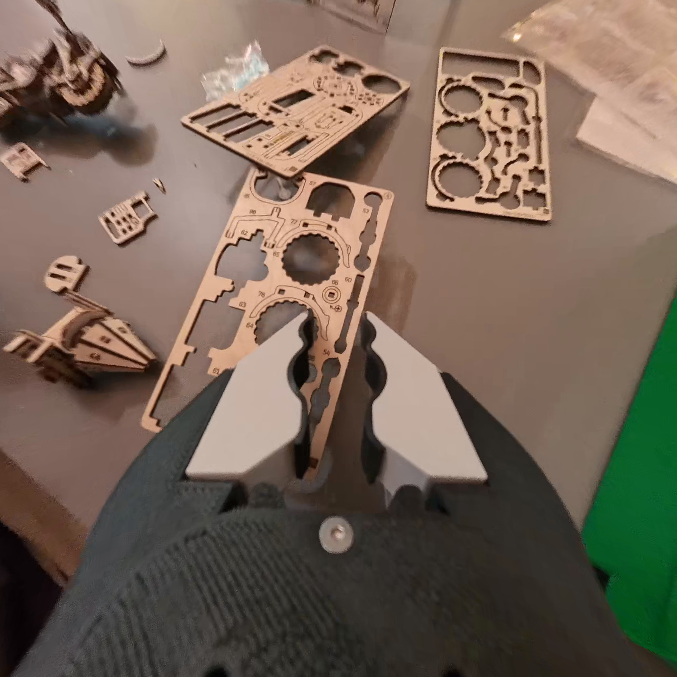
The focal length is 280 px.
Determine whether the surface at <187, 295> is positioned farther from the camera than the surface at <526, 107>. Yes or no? no
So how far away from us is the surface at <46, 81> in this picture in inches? 8.0 inches
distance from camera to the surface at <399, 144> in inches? 8.9 inches
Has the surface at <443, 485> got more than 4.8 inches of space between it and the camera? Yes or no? no
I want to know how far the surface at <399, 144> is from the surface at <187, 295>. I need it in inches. 7.9 inches
